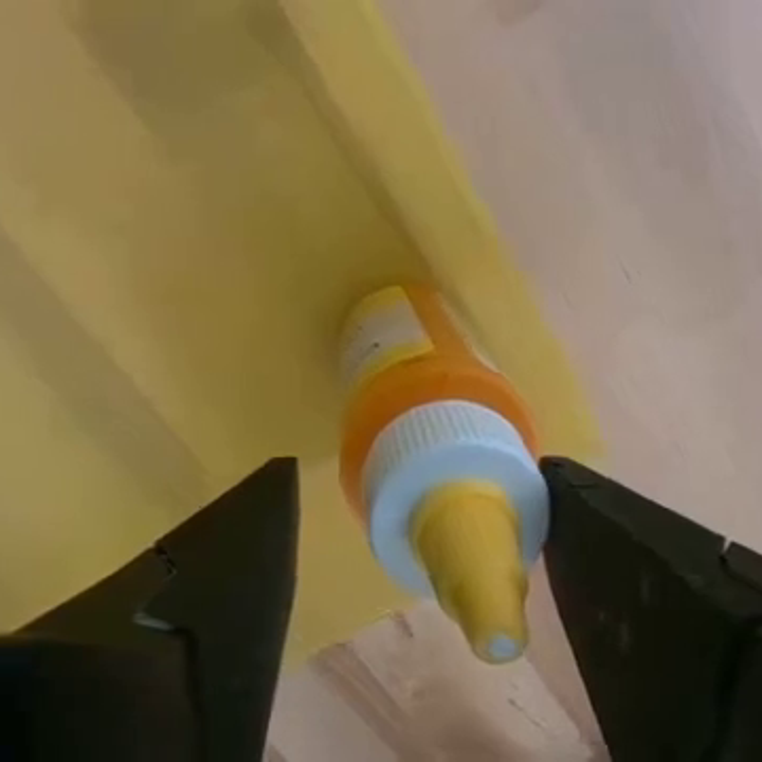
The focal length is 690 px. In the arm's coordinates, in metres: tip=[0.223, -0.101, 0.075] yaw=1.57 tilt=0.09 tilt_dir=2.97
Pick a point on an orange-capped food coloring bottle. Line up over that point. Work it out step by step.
Orange-capped food coloring bottle: pixel (443, 483)
Spot straight below the gripper: (433, 493)
Offset right in the picture ≈ 0.001 m
Offset up in the picture ≈ 0.007 m
Picture right, in the arm's axes = (cos(yaw), sin(yaw)) = (cos(1.57), sin(1.57)) = (0.001, 1.000)
Picture up, in the arm's axes = (-sin(yaw), cos(yaw)) = (-1.000, 0.001)
Move = offset right · picture right + offset up · picture up = 0.001 · (0.001, 1.000) + 0.007 · (-1.000, 0.001) = (-0.007, 0.001) m
Goal = tip + move = (0.223, -0.101) + (-0.007, 0.001) = (0.216, -0.100) m
Distance to move = √((-0.007)² + 0.001²) = 0.007 m
Lined up before moving (within 0.02 m)? 0.007 < 0.02, so yes
